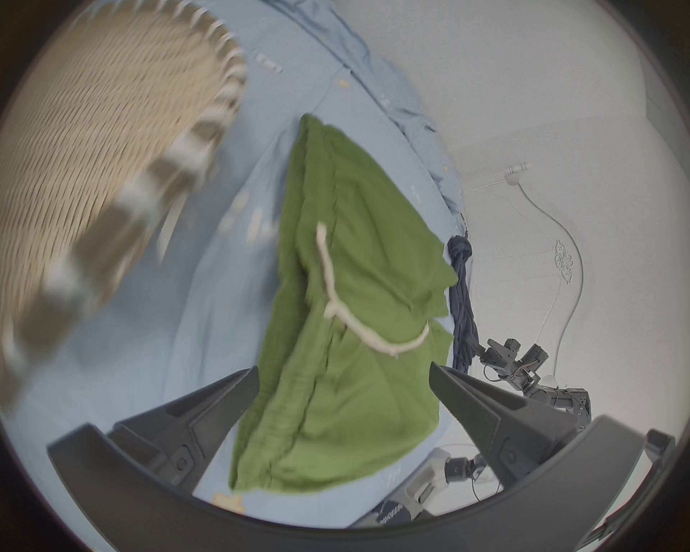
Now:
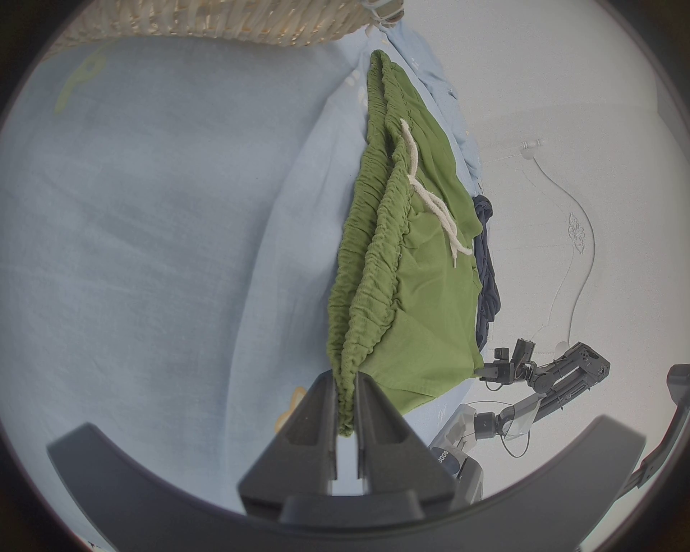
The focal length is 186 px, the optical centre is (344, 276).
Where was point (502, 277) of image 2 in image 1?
[486, 311]
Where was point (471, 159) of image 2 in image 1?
[450, 195]
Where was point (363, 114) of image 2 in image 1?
[256, 245]
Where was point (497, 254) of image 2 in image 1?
[481, 288]
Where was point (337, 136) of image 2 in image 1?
[214, 305]
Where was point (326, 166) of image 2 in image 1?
[202, 351]
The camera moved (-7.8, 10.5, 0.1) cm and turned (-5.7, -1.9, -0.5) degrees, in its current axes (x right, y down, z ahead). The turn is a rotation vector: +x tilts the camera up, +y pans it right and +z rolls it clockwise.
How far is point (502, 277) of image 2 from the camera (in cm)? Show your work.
Match in image 1: (486, 311)
Lens distortion: too large to triangulate
Estimated depth ≈ 81.0 cm
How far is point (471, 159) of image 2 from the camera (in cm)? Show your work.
Match in image 1: (450, 195)
Lens distortion: too large to triangulate
Estimated depth ≈ 64.3 cm
